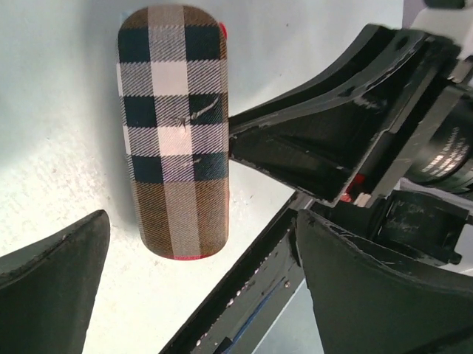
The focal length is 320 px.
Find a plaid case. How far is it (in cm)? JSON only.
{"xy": [172, 71], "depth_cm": 15.7}
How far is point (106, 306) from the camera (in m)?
0.233
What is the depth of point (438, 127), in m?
0.162
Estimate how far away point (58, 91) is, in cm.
16.8
